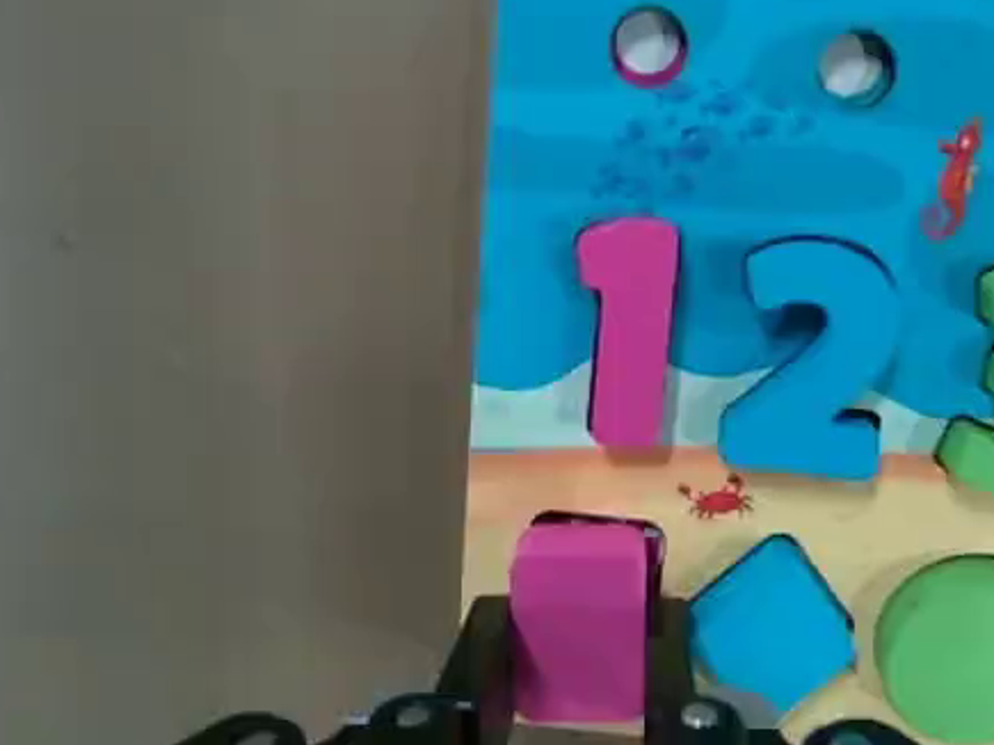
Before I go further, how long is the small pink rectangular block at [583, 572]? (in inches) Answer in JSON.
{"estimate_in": 1.3}
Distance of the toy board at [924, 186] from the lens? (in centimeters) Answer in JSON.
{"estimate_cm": 13.7}
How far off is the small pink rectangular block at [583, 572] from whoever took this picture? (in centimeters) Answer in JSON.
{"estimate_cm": 14.2}
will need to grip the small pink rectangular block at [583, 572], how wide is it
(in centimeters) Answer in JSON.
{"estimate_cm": 2.1}
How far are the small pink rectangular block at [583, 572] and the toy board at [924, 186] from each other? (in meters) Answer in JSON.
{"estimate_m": 0.081}
